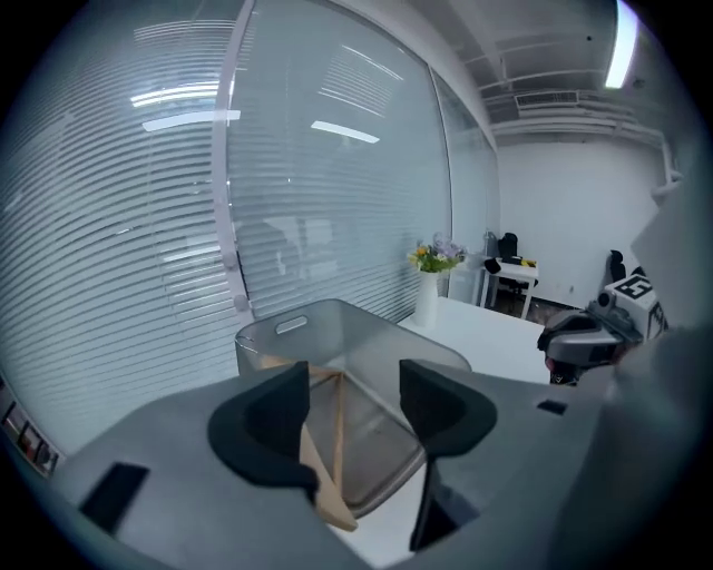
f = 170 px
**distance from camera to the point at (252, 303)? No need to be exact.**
about 368 millimetres

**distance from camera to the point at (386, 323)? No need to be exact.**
about 302 millimetres

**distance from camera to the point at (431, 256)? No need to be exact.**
about 576 millimetres

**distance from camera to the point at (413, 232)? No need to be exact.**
about 708 millimetres

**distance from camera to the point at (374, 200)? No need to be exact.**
about 543 millimetres

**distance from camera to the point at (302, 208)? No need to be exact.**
about 405 millimetres

